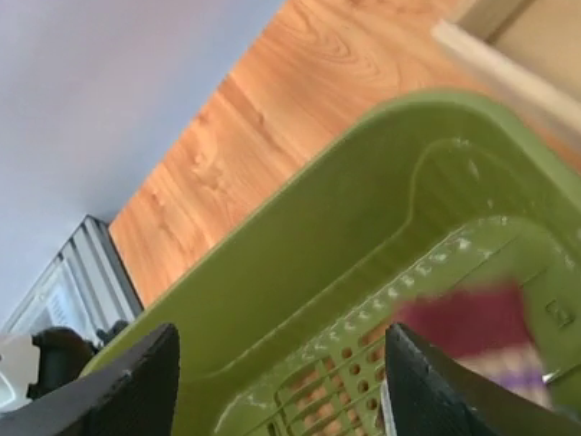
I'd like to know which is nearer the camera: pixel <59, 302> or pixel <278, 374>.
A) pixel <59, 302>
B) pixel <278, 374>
B)
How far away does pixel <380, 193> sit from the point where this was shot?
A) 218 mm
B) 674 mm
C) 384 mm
C)
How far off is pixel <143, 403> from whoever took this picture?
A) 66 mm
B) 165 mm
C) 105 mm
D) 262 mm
C)
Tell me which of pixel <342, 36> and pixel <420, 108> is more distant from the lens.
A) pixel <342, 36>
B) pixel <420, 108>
A)
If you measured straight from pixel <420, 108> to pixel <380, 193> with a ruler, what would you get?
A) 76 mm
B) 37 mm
A)
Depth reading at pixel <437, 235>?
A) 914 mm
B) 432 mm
B)
